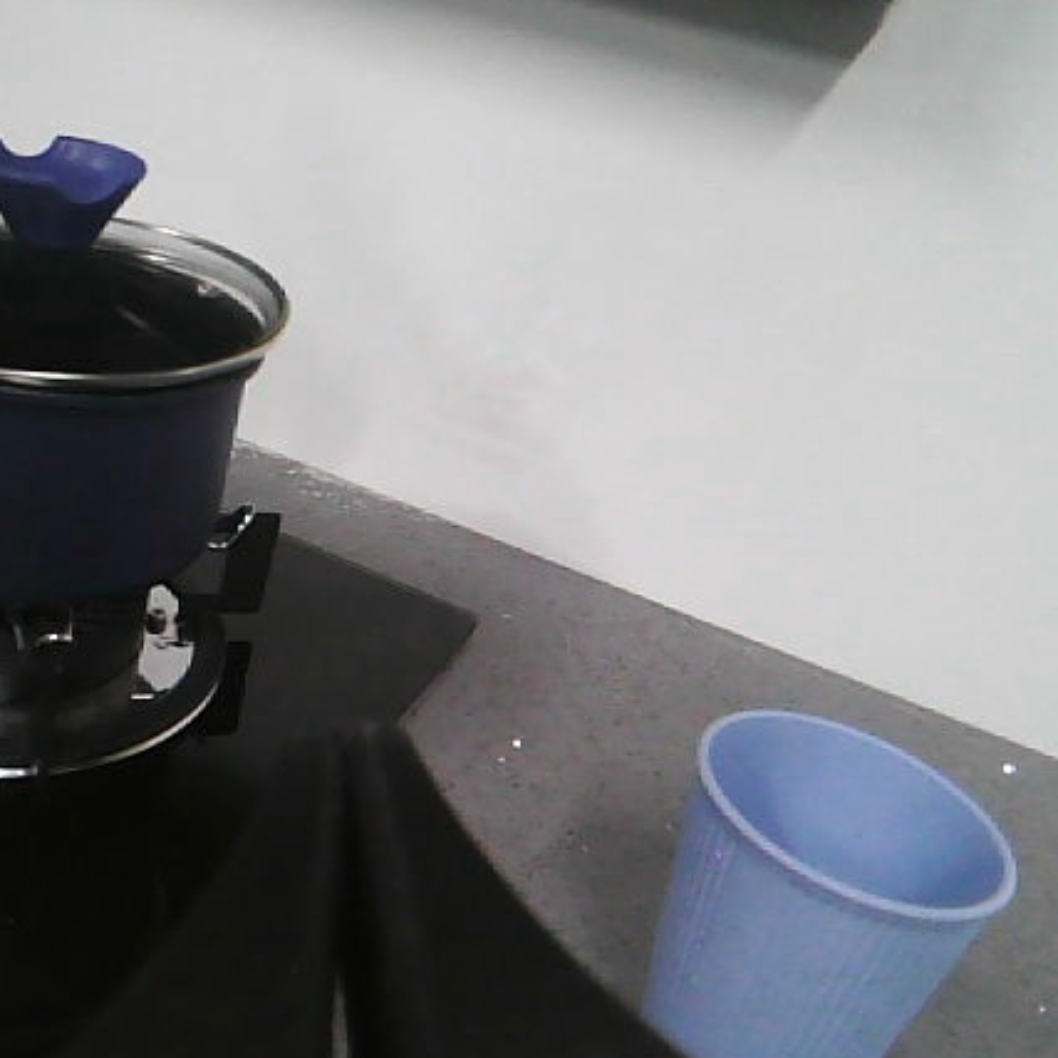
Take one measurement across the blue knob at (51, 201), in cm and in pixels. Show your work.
True size ~ 4.1 cm
Endpoints: (50, 251), (53, 140)
Size in pixels = sqrt((53 - 50)**2 + (251 - 140)**2) = 111 px
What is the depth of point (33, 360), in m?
0.37
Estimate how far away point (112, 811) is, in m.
0.41
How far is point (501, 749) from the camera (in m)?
0.50
